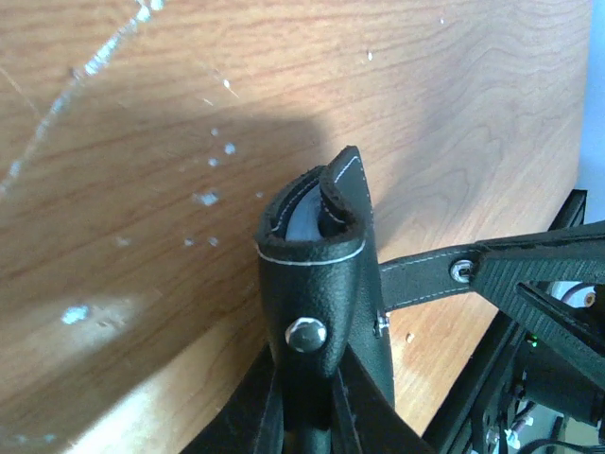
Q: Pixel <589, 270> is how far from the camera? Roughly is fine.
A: 5 inches.
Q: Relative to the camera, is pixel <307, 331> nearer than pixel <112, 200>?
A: Yes.
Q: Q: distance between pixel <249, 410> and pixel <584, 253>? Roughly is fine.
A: 5 inches.
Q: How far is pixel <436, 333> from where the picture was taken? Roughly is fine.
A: 9 inches.
